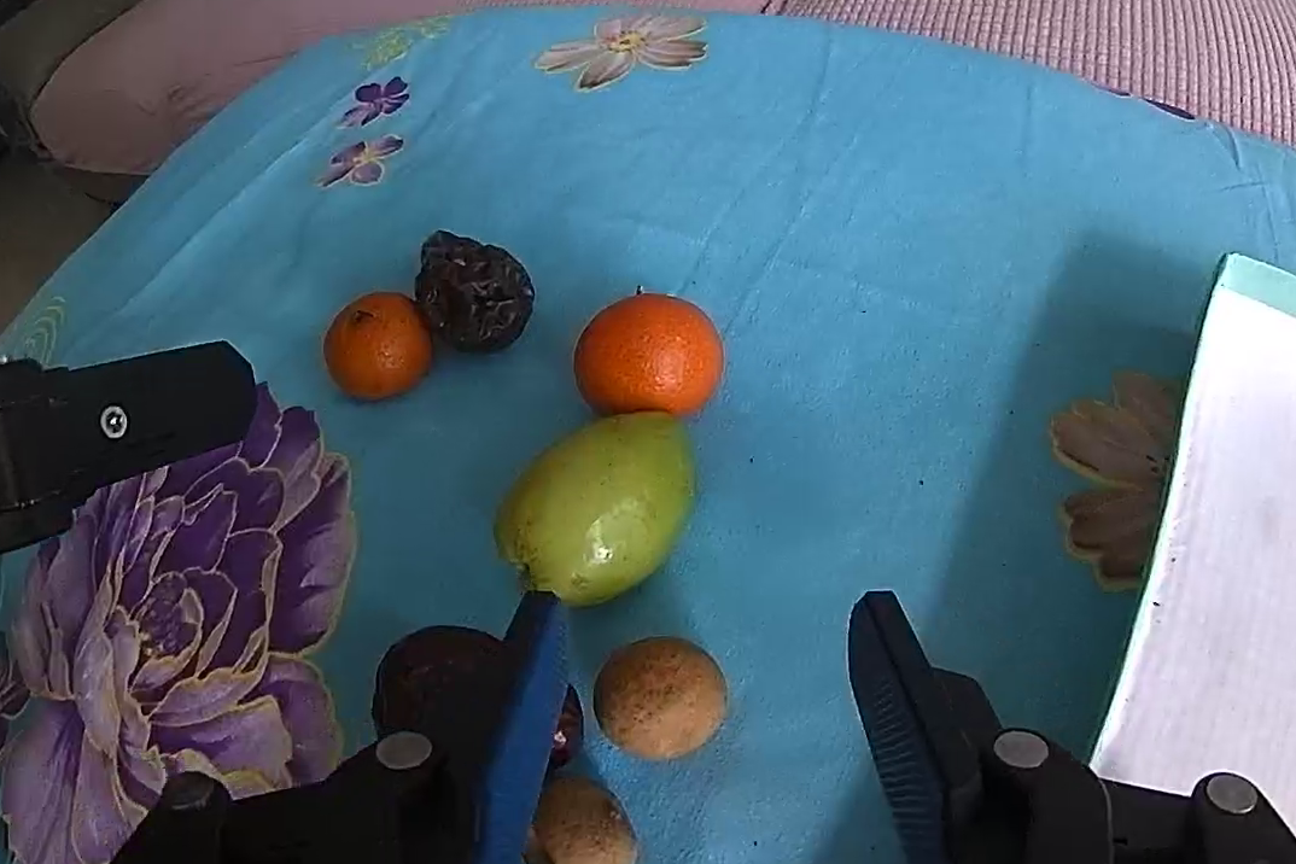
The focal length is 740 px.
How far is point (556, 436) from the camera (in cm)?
20.3
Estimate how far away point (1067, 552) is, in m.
0.16
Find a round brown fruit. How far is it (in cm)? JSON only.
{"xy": [661, 688], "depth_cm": 13.8}
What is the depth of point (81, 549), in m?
0.20
